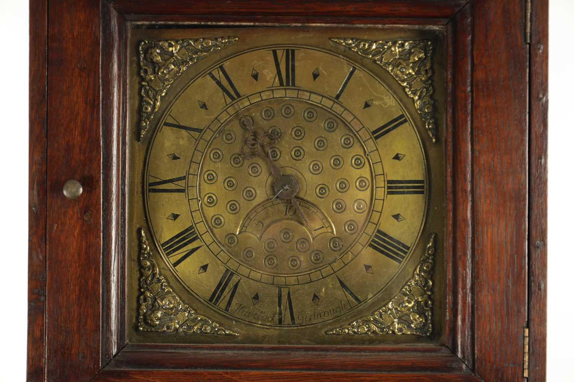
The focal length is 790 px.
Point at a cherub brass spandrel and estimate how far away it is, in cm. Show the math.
Pixel: (167, 303)
Endpoints: (139, 229), (201, 334)
Apparent span = √((201 − 139)² + (334 − 229)²) = 122 px
Real span ≈ 9.9 cm
Depth = focal length × real span ÷ apparent span = 790 × 9.9 ÷ 122 = 64.1 cm
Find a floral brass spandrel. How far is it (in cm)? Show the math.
Pixel: (402, 306)
Endpoints: (352, 334), (436, 248)
Apparent span = √((436 − 352)² + (334 − 248)²) = 120 px
Real span ≈ 9.7 cm
Depth = focal length × real span ÷ apparent span = 790 × 9.7 ÷ 120 = 63.9 cm
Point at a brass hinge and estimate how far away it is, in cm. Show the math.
Pixel: (525, 354)
Endpoints: (525, 327), (525, 377)
Apparent span = 377 − 327 = 50 px
Real span ≈ 3.9 cm
Depth = focal length × real span ÷ apparent span = 790 × 3.9 ÷ 50 = 61.6 cm
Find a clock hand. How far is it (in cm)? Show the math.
Pixel: (266, 153)
Endpoints: (241, 110), (309, 226)
Apparent span = √((309 − 241)² + (226 − 110)²) = 134 px
Real span ≈ 11.0 cm
Depth = focal length × real span ÷ apparent span = 790 × 11.0 ÷ 134 = 64.9 cm
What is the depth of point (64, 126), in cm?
62.5
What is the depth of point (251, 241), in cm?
64.2
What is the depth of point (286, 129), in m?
0.645
